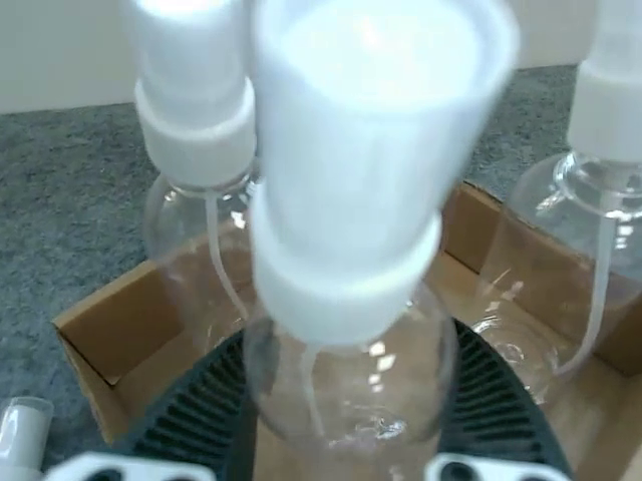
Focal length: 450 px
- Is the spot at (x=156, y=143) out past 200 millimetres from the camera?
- No.
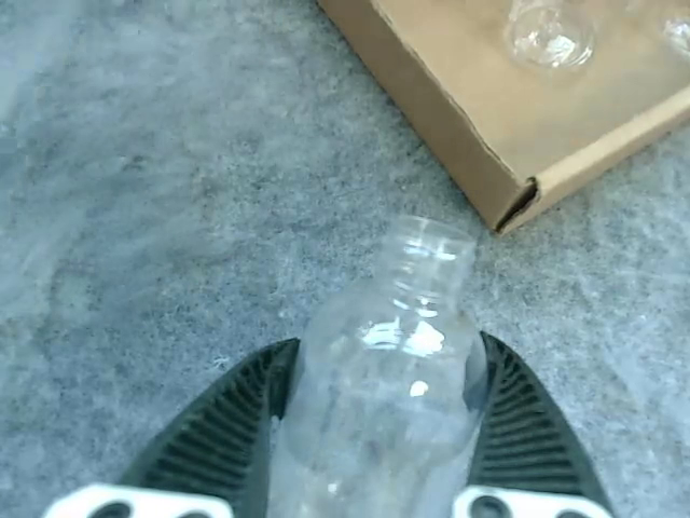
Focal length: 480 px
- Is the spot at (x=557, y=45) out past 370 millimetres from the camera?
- No.
